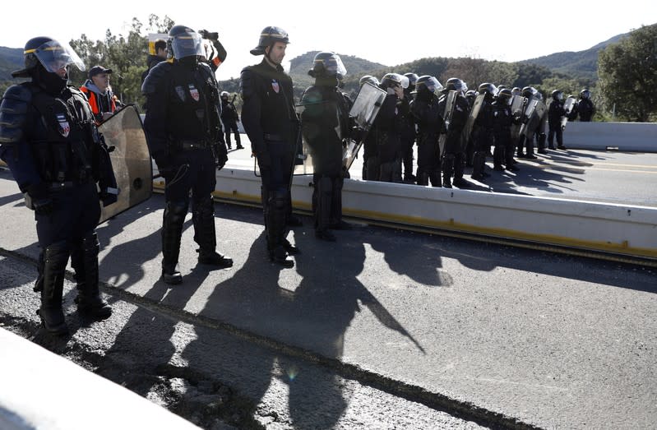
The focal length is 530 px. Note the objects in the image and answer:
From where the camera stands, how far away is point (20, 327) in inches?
150

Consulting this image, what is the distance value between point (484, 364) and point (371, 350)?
70cm

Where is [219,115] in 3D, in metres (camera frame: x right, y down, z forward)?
(-1.00, -0.91, 4.87)

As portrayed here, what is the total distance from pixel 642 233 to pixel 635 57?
102 feet

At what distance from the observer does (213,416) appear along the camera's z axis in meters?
2.71

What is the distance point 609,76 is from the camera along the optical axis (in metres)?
31.6

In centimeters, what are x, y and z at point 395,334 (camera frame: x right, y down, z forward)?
(46, 82, 366)

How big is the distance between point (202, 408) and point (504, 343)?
6.43 feet

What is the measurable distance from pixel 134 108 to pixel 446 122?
18.8ft

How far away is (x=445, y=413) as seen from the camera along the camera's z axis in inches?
108

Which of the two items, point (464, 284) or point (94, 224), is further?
point (464, 284)

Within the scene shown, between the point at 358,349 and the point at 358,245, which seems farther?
the point at 358,245

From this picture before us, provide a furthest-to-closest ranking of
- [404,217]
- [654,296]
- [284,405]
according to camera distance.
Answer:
[404,217]
[654,296]
[284,405]

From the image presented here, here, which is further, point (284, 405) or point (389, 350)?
point (389, 350)

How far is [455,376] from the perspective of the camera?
3080 mm

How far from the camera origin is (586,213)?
5.36m

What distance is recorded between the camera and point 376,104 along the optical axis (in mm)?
6691

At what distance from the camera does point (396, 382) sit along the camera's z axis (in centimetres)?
302

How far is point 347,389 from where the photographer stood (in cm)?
296

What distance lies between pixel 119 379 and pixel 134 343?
0.47 m

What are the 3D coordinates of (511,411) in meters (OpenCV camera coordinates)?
(0.94, 1.01, 2.73)

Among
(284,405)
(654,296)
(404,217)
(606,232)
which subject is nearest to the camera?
(284,405)

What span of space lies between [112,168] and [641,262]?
481 cm
